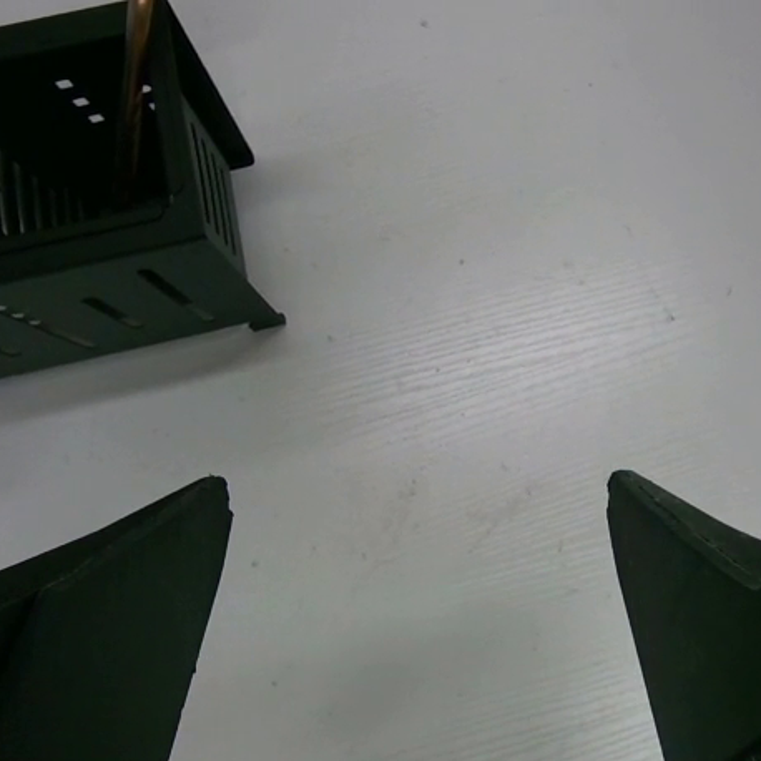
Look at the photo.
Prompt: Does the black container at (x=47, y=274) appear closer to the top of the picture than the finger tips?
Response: yes

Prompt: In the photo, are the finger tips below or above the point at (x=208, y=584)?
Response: above

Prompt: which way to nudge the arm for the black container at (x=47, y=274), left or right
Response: left

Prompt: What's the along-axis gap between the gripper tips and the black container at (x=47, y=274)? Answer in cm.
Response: 11.4

